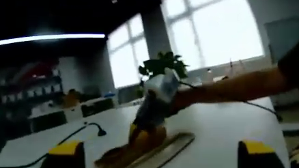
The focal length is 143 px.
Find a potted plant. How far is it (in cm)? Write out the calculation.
Location: (162, 63)
Edge pixels: (143, 64), (187, 65)
Size in pixels = √((187 - 143)² + (65 - 64)²) = 44 px
Physical size ≈ 33.0 cm
Distance = focal length × physical size / size in pixels = 143 × 33.0 / 44 = 107.2 cm
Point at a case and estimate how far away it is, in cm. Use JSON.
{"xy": [157, 157], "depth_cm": 29.1}
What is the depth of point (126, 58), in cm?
384.9
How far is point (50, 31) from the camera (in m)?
2.788
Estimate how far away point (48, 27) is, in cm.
267.3
